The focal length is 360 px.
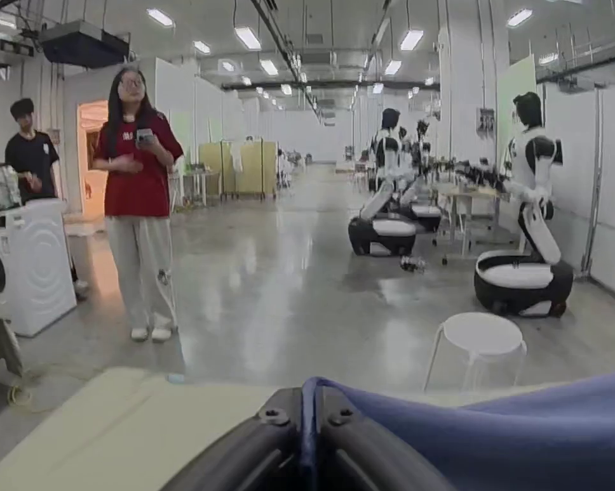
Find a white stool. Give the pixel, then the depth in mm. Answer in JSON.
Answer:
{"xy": [478, 337], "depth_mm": 1188}

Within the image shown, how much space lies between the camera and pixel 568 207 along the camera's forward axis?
9.942 feet

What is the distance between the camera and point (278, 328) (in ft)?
7.385

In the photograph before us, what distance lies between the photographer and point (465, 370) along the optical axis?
47.65 inches

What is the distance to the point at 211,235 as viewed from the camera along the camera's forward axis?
15.549ft

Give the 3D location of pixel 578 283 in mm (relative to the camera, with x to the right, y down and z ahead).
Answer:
(2464, 362, 2683)

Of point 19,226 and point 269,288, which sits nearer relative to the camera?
point 19,226

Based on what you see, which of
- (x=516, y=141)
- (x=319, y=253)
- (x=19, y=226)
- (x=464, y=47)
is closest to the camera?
(x=19, y=226)

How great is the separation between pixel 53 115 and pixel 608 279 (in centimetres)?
904.1

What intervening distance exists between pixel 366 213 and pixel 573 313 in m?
2.221

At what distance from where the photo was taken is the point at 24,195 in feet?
6.916

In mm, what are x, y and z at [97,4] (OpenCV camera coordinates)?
(-4249, -4846, 5383)

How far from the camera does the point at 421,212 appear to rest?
4548mm

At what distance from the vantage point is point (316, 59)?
25.209 ft

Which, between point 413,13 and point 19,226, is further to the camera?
point 413,13

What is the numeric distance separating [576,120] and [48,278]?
470.9 centimetres

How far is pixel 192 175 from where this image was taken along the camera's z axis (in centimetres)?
703.7

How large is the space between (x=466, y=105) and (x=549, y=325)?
13.609ft
